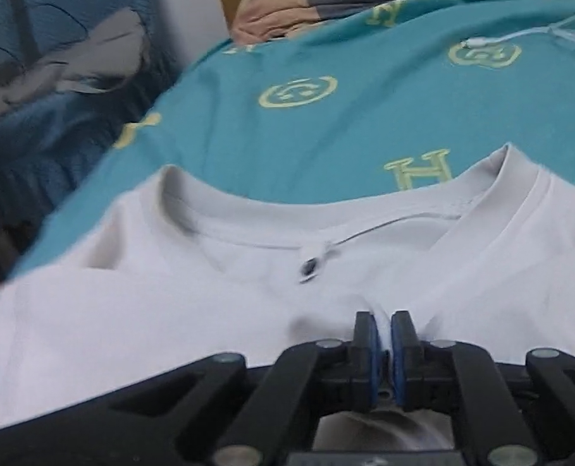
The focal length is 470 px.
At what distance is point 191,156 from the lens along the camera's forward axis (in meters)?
0.37

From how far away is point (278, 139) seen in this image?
0.35 metres

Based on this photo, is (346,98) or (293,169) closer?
(293,169)

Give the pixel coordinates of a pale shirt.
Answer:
(306, 288)

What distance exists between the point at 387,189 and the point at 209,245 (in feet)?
0.35

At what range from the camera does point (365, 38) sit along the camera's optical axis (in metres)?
0.49

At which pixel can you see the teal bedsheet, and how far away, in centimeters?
(496, 98), 32.2 centimeters

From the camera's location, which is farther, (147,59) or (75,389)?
(147,59)

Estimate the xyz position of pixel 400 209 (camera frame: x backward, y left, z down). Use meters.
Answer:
(-0.236, -0.057, -0.012)

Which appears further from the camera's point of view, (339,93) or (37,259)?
(339,93)

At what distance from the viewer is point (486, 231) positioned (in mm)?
176

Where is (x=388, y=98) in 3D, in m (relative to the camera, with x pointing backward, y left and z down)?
(-0.362, -0.079, -0.109)

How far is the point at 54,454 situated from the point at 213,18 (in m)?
1.04

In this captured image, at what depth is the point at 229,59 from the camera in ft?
1.79

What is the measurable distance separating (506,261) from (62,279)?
17.8cm

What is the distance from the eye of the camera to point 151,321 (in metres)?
0.16

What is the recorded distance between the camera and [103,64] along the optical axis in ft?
2.48

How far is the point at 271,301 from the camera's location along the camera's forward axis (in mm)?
159

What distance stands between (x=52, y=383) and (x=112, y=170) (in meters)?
0.28
